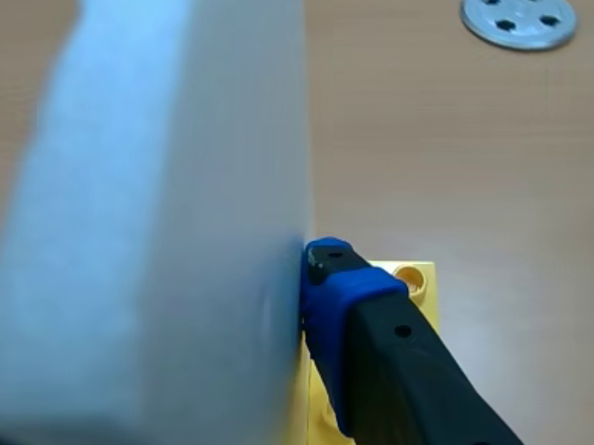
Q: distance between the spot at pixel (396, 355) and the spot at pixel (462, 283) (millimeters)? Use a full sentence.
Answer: The straight-line distance between the spot at pixel (396, 355) and the spot at pixel (462, 283) is 214 mm.
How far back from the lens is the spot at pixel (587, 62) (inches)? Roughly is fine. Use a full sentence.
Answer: The range from the camera to the spot at pixel (587, 62) is 15 in.
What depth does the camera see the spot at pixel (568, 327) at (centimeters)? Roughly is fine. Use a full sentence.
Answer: The z-distance from the camera to the spot at pixel (568, 327) is 27 cm.
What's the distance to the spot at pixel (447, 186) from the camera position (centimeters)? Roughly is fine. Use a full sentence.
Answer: Measured from the camera, the spot at pixel (447, 186) is 32 cm away.
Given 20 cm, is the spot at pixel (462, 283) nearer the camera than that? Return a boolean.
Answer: False
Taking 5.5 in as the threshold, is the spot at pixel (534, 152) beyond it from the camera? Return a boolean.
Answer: True
